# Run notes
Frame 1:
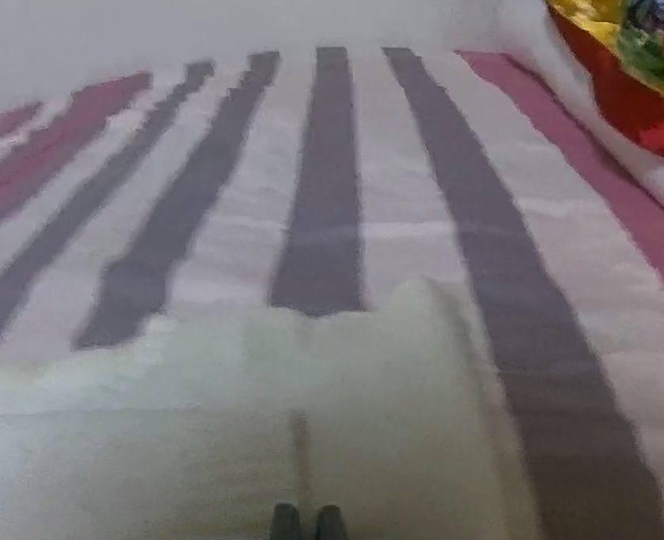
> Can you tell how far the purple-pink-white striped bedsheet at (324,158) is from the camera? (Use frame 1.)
47.8 cm.
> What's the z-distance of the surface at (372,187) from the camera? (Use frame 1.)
42.2 cm.
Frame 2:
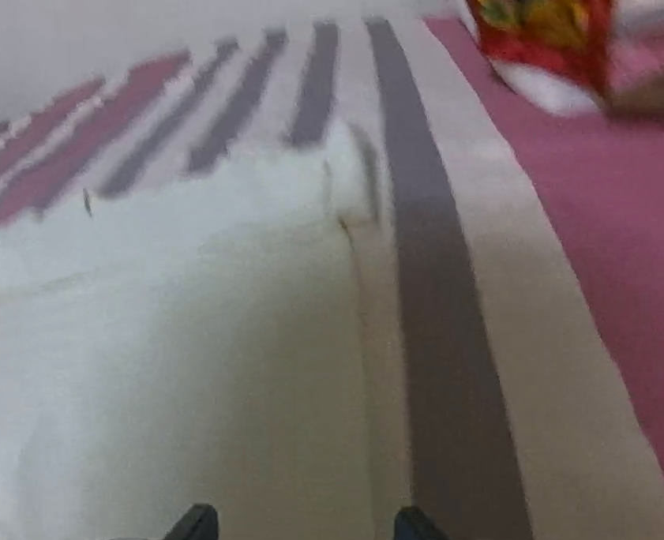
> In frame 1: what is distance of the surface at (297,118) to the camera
59.0 cm.
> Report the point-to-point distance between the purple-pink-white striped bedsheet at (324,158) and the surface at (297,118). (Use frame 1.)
13.2 cm.
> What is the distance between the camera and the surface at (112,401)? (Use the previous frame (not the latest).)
23.4 cm.
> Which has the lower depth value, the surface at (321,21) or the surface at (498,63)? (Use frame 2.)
The surface at (498,63).
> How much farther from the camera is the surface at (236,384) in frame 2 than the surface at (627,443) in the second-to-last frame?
10.9 cm.
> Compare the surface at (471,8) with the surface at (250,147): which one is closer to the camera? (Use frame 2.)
The surface at (250,147).
